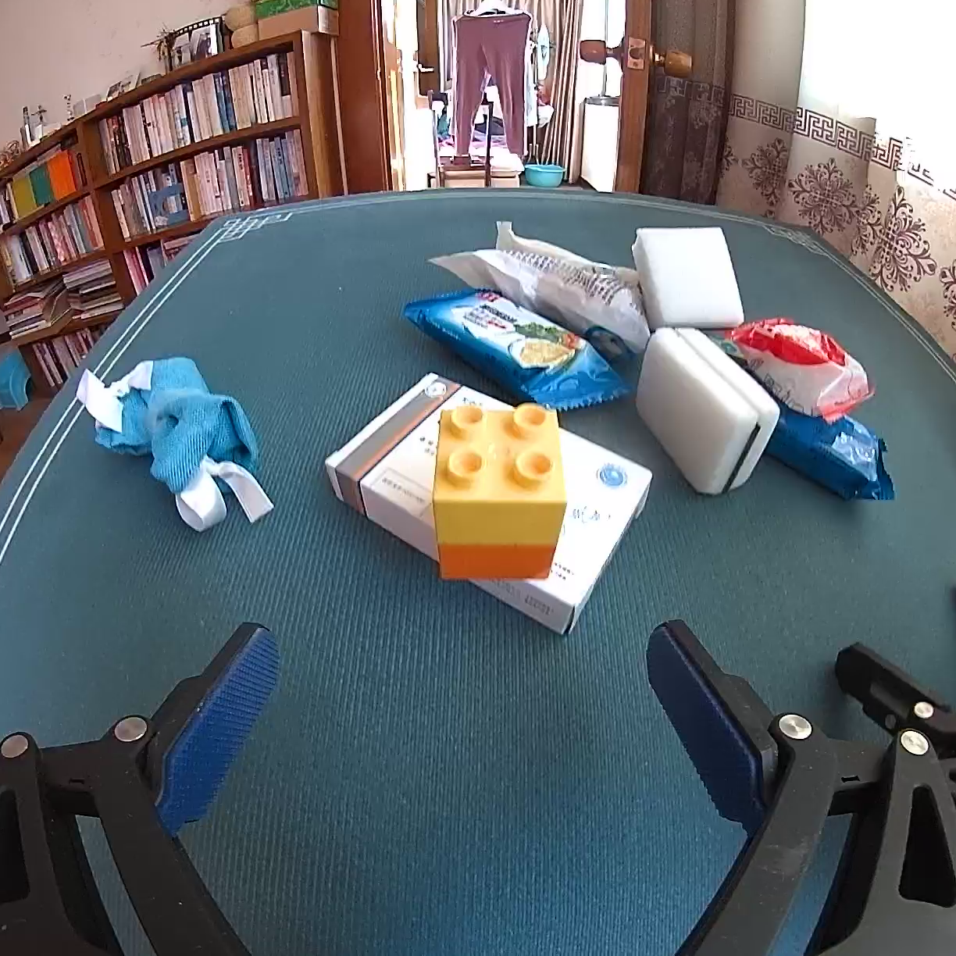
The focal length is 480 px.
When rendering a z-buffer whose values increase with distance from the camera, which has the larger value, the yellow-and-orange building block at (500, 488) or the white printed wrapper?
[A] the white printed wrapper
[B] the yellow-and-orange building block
A
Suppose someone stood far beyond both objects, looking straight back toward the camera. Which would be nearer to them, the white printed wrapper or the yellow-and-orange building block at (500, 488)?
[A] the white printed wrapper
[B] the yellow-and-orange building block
A
